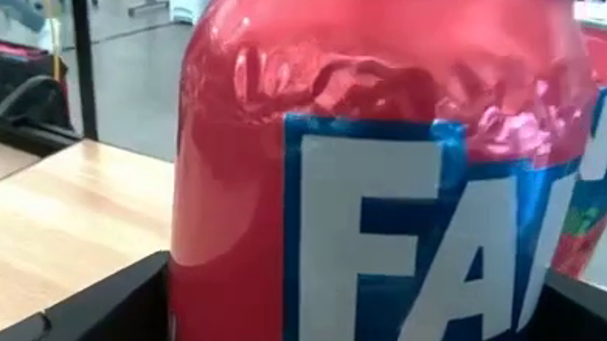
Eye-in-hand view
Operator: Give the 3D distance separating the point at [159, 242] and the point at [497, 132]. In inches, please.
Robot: approximately 8.6 inches
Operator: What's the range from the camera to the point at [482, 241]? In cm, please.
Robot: approximately 6.9 centimetres
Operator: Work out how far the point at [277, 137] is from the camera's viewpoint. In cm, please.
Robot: approximately 6.5 centimetres
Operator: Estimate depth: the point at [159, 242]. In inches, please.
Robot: approximately 10.1 inches
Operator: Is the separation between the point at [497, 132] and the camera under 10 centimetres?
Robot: yes
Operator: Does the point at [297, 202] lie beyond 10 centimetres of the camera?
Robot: no
